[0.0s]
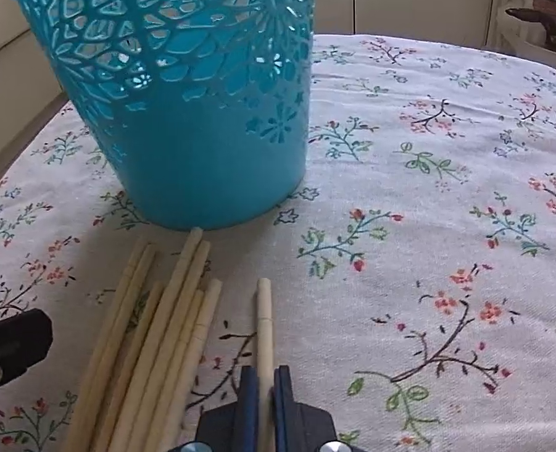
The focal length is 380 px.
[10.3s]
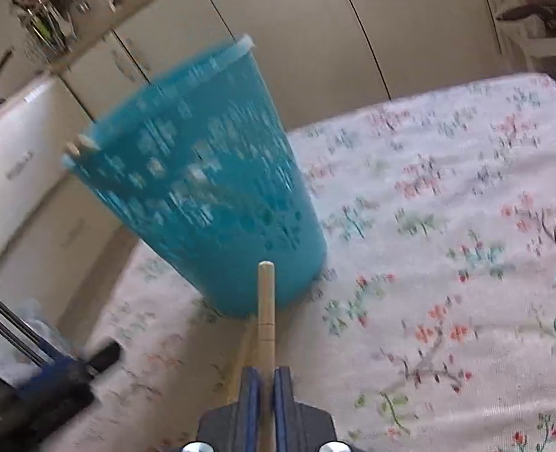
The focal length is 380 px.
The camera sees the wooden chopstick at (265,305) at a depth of 14.1cm.
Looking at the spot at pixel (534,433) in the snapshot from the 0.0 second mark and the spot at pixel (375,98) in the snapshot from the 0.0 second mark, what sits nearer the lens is the spot at pixel (534,433) in the snapshot from the 0.0 second mark.
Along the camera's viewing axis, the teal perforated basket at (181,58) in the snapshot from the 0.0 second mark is 11.2cm out.
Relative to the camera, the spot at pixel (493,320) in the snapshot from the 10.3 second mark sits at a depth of 17.5cm.
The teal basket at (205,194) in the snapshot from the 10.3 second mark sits 19.4cm from the camera.
